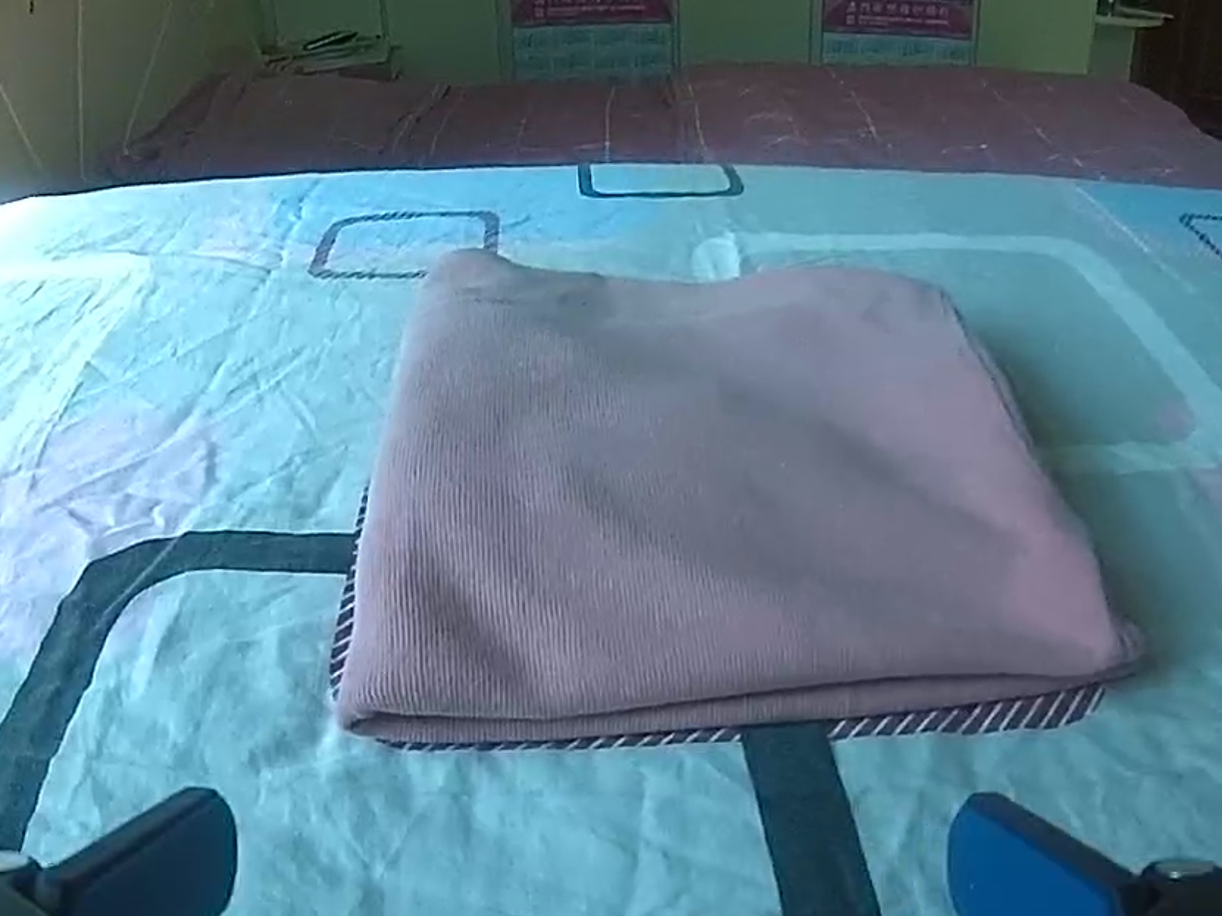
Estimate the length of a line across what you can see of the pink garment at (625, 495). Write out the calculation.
True size: about 23.9 cm
Edges: (365, 500), (1058, 488)
Size in the image = sqrt((1058 - 365)^2 + (500 - 488)^2) = 693 px
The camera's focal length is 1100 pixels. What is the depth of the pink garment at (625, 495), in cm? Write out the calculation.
Depth = focal length * true size / size in the image = 1100 * 23.9 / 693 = 37.9 cm
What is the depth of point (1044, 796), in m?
0.288
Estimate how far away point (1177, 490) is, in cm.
40.9
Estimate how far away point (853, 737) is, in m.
0.310
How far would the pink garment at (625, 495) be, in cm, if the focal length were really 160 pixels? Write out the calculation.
Depth = focal length * true size / size in the image = 160 * 23.9 / 693 = 5.5 cm
